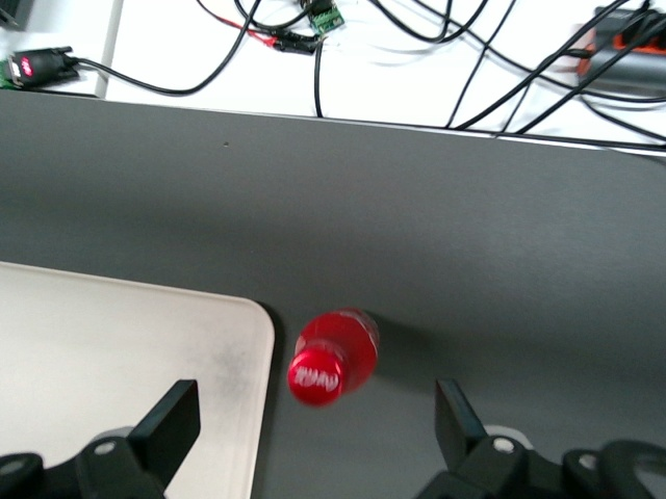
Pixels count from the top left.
<question>Quick one: the bottle located at (340, 352) nearer the lens than the surface at (185, 238)?
(A) No (B) Yes</question>
<answer>(B) Yes</answer>
<question>Give the depth of the surface at (605, 389) relative to the camera.
(A) 0.651 meters (B) 2.402 meters (C) 0.339 meters (D) 1.250 meters</question>
<answer>(C) 0.339 meters</answer>
<question>Not the pixel distance, the real one: how far is the bottle located at (340, 352) from the surface at (118, 428)?
(A) 0.466 meters (B) 0.292 meters (C) 0.183 meters (D) 0.745 meters</question>
<answer>(B) 0.292 meters</answer>
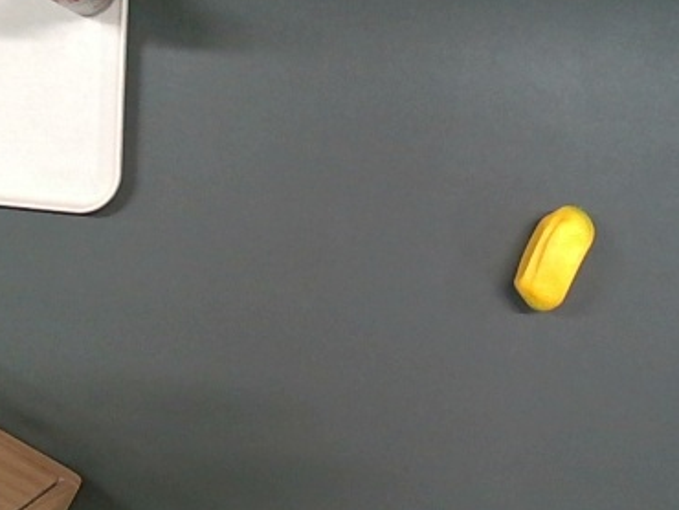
<question>Give the depth of the surface at (340, 371) relative to the camera.
(A) 0.372 meters (B) 0.588 meters</question>
<answer>(B) 0.588 meters</answer>
<question>Not the pixel distance, the real one: how far is the surface at (560, 276) from the surface at (340, 371)?
(A) 0.359 meters (B) 0.107 meters (C) 0.196 meters</question>
<answer>(C) 0.196 meters</answer>
